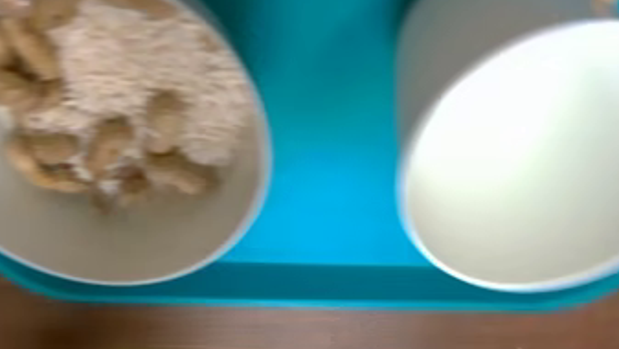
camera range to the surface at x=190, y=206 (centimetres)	23.3
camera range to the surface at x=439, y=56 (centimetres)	15.4
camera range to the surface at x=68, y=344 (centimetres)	31.6
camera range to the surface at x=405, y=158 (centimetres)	14.7
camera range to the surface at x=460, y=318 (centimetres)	30.5
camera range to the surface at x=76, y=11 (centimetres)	19.8
